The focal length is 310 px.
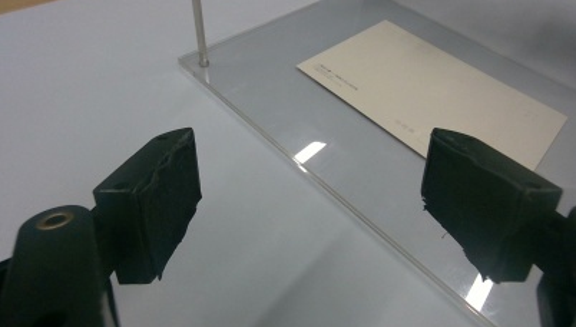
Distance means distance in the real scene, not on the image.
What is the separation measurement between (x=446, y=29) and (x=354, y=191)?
249mm

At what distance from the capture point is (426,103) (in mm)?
248

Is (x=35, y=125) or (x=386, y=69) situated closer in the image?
(x=35, y=125)

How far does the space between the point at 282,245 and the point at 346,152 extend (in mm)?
79

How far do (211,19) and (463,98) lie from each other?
24.0 cm

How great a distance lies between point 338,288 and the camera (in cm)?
15.4

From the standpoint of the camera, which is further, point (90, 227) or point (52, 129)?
point (52, 129)

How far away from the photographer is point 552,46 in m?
0.33

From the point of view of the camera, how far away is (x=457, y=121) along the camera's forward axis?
0.781 ft

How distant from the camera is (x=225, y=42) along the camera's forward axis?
27.7cm

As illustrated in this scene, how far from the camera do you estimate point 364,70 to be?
268 mm

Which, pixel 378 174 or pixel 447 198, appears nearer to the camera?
pixel 447 198

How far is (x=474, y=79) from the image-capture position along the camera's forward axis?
0.28 meters

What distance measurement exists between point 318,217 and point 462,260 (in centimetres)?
8.1

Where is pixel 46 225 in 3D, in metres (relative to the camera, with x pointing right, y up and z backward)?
(-0.050, -0.013, -0.065)

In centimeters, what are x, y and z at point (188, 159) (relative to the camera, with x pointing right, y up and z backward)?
(-2.9, 0.1, -9.2)

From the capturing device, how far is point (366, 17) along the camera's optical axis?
0.33 metres

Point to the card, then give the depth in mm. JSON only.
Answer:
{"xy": [433, 89], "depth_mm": 260}
